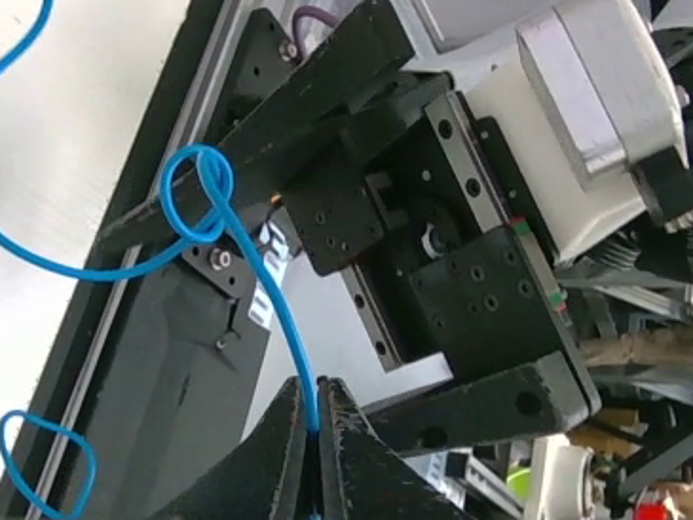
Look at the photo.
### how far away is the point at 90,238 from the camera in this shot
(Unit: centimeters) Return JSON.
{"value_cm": 40.1}

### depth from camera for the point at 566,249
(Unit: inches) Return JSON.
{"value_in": 8.7}

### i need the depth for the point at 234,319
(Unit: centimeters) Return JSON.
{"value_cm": 49.6}

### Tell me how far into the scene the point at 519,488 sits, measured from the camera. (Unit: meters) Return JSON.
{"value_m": 1.029}

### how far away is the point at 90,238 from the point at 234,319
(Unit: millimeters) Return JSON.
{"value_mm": 126}

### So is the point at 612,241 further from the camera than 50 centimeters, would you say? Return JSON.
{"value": false}

